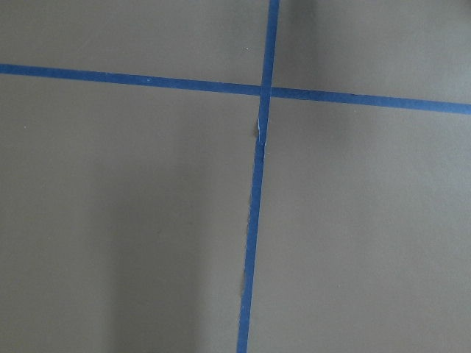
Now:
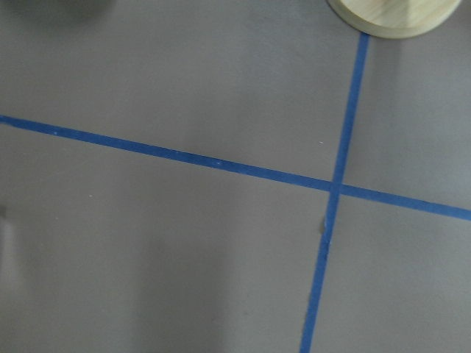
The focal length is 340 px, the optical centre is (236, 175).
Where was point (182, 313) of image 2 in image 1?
[129, 229]
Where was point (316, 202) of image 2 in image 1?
[248, 107]
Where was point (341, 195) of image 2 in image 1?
[271, 98]
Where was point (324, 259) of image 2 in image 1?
[261, 161]
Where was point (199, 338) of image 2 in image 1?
[148, 251]
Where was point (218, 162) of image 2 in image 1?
[149, 79]
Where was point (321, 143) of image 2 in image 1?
[247, 49]
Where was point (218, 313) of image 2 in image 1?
[165, 225]
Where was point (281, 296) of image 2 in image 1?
[223, 201]
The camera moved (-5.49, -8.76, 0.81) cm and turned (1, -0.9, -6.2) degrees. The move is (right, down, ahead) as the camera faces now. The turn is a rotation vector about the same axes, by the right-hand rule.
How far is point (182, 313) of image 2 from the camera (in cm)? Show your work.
Match in image 1: (129, 229)
Lens distortion: small
With the camera's turn undone = (129, 229) rotated by (-1, 0.9, 6.2) degrees = (129, 223)
Shift in y = 223 - 313 = -90 px
Pixels from centre = 223 - 175 = 48 px
Depth = (focal length · move down - pixels from centre · move ahead) / shift = (340 · (-8.76) - 48 · 0.81) / (-90) = (-2978.4 - 38.88) / (-90) = -3017.28 / (-90) = 33.5 cm
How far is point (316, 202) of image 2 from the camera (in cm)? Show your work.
Match in image 1: (248, 107)
Lens distortion: small
With the camera's turn undone = (248, 107) rotated by (-1, 0.9, 6.2) degrees = (260, 115)
Shift in y = 115 - 202 = -87 px
Pixels from centre = 115 - 175 = -60 px
Depth = (focal length · move down - pixels from centre · move ahead) / shift = (340 · (-8.76) - (-60) · 0.81) / (-87) = (-2978.4 - (-48.6)) / (-87) = -2929.8 / (-87) = 33.7 cm
